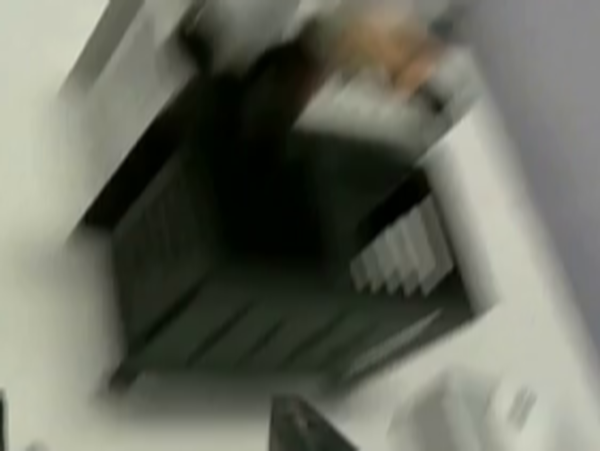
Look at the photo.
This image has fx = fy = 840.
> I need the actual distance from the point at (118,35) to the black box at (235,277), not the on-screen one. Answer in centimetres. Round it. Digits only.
21
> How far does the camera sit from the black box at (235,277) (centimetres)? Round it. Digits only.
39
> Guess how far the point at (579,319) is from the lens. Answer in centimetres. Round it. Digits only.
79
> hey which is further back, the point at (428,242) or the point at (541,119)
point at (541,119)
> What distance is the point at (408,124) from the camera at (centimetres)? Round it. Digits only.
53
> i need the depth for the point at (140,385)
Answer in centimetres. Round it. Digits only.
48
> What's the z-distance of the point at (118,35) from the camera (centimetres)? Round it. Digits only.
52
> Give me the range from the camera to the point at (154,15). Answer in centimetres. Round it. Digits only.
47
